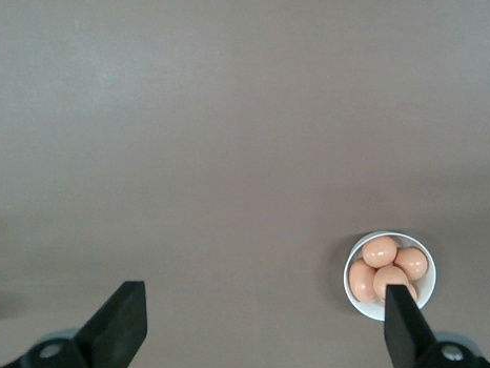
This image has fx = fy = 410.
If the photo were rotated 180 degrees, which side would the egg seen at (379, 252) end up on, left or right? left
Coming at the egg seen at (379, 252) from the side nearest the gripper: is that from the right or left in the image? left
